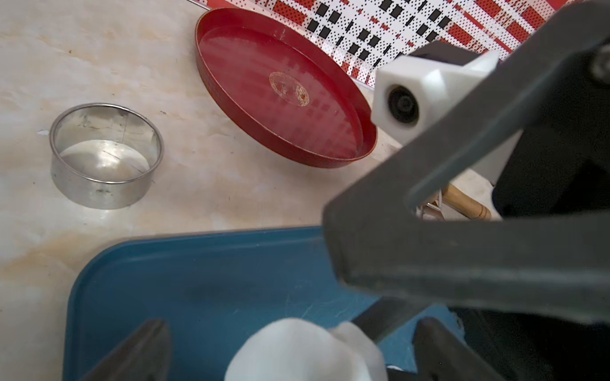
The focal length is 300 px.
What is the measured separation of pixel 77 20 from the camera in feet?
0.950

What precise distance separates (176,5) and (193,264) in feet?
1.241

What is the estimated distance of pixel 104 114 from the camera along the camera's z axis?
217 mm

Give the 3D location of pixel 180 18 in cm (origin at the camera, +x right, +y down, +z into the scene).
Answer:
(-17.7, -22.9, 39.7)

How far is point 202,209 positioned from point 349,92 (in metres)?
0.373

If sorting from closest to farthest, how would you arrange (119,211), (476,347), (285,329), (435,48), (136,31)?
(285,329) → (476,347) → (435,48) → (119,211) → (136,31)

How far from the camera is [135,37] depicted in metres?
0.324

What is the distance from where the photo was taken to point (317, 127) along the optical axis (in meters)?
0.429

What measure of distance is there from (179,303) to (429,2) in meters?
0.666

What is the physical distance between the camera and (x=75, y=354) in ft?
0.511

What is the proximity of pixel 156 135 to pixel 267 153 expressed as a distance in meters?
0.136

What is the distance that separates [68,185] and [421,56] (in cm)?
22.6

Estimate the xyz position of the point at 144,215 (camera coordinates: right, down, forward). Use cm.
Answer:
(-12.3, 1.7, 22.2)

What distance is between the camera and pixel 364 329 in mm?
112

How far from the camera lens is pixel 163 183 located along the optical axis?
245mm

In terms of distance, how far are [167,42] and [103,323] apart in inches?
12.14

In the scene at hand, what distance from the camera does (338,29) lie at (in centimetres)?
60.2

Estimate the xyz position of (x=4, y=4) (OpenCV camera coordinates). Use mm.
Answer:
(-281, -162, 250)

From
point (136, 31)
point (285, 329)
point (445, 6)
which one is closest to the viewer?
point (285, 329)

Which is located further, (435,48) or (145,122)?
(145,122)

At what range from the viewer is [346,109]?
1.693ft

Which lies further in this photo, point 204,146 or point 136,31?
point 136,31

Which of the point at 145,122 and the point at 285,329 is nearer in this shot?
the point at 285,329
